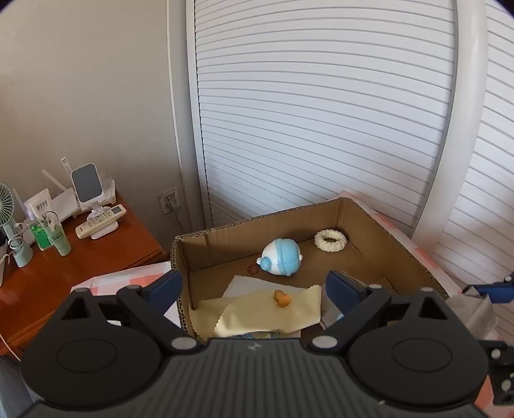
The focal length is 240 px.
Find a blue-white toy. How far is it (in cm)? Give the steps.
Position in the image: (281, 257)
Edge pixels: (264, 248), (300, 266)
Span in the image = sqrt((300 - 264)^2 + (266 - 248)^2) = 40 px
True span: about 4.7 cm
Depth = focal length * true span / span in the image = 240 * 4.7 / 40 = 28.2 cm
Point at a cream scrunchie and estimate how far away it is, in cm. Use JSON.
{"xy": [330, 240], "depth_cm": 34.2}
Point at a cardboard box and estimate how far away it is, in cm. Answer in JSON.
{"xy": [398, 247], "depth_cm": 24.4}
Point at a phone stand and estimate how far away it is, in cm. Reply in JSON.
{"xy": [86, 188], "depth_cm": 43.2}
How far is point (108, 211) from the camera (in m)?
0.484
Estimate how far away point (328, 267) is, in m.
0.300
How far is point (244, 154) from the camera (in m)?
0.666
